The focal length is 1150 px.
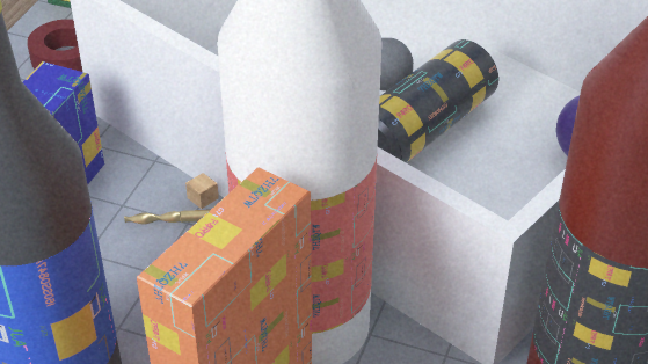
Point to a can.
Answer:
[435,97]

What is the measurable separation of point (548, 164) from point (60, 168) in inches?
16.85

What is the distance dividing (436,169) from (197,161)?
0.599 ft

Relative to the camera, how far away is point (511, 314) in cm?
72.4

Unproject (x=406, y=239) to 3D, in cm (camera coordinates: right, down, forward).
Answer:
(5.3, 3.7, 73.6)

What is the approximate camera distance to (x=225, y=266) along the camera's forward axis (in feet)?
1.83

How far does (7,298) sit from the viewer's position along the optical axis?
24.70 inches

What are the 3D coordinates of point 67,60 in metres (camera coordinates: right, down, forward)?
(-0.211, -0.100, 0.961)

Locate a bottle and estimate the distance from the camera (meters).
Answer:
(640, 208), 0.575 meters

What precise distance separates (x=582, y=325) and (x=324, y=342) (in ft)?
0.55

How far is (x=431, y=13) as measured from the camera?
1032mm

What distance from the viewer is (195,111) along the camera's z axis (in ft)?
2.73

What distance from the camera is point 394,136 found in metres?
0.85

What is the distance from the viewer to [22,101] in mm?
578

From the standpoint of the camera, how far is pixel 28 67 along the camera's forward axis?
984mm
